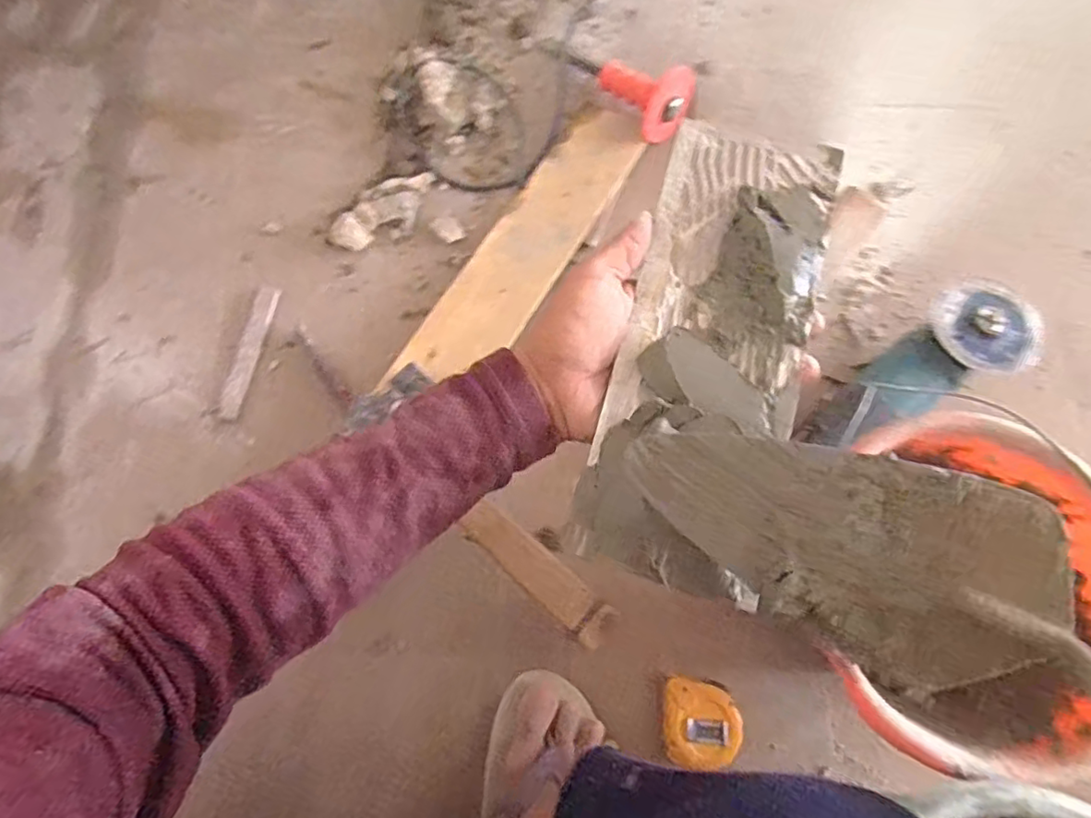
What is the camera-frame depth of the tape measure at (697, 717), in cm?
51.7
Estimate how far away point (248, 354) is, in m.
0.610
